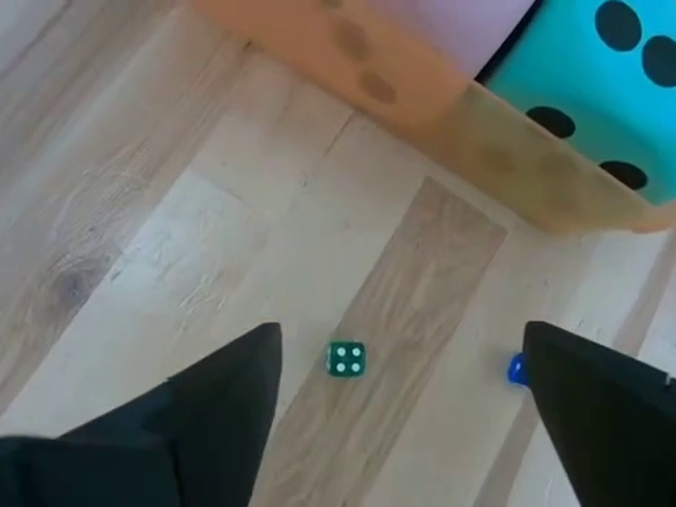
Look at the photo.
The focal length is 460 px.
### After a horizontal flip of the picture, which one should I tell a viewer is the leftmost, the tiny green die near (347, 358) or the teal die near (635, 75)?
the teal die

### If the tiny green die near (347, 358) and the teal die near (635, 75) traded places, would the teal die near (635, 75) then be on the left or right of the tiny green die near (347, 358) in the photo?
left

